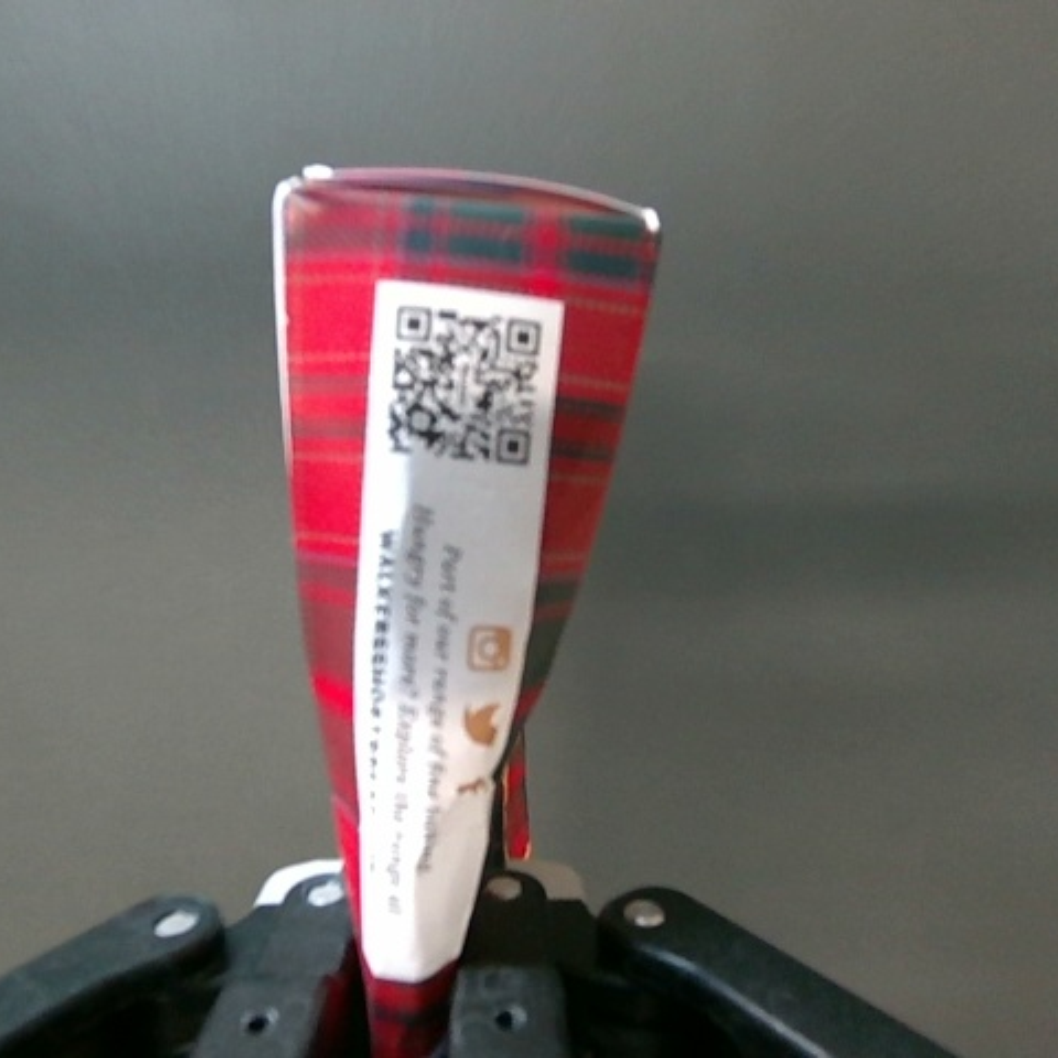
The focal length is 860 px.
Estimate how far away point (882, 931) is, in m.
0.311
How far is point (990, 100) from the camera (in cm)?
27.8
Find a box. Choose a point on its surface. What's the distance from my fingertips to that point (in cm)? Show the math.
Where the fingertips would meet: pixel (427, 814), depth ≈ 16.3 cm
Box: pixel (455, 549), depth ≈ 8.5 cm
Ahead = object depth - fingertip depth = 8.5 - 16.3 = -7.8 cm
Right of the fingertips ≈ 0.9 cm
Down from the fingertips ≈ -5.1 cm
Distance = sqrt(ahead^2 + right^2 + down^2) = sqrt((-7.8)^2 + 0.9^2 + (-5.1)^2) = 9.4 cm
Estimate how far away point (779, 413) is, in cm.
29.3
